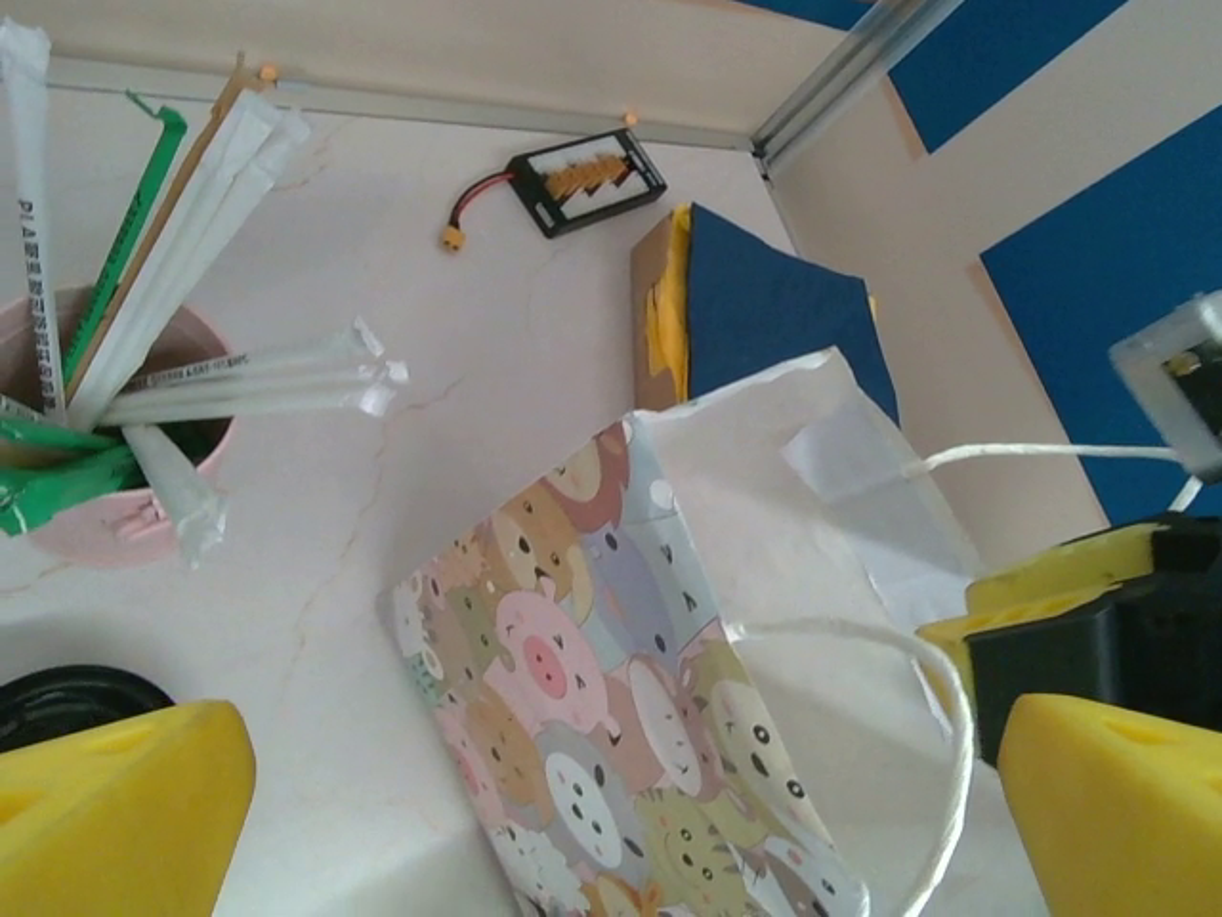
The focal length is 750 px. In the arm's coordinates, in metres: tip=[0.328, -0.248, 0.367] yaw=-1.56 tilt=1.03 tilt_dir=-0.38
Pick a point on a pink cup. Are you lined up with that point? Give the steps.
Pink cup: at (117, 530)
Where the gripper would land if it went straight down: (244, 809)
Offset right in the picture ≈ -0.079 m
Offset up in the picture ≈ 0.102 m
Picture right, in the arm's axes = (cos(yaw), sin(yaw)) = (cos(-1.56), sin(-1.56)) = (0.011, -1.000)
Picture up, in the arm's axes = (-sin(yaw), cos(yaw)) = (1.000, 0.011)
Move = offset right × picture right + offset up × picture up = -0.079 × (0.011, -1.000) + 0.102 × (1.000, 0.011) = (0.101, 0.080) m
Target = tip + move = (0.328, -0.248) + (0.101, 0.080) = (0.429, -0.168) m
Length of the move = √(0.101² + 0.080²) = 0.129 m
Lined up (within 0.02 m)? 0.129 ≥ 0.02, so no
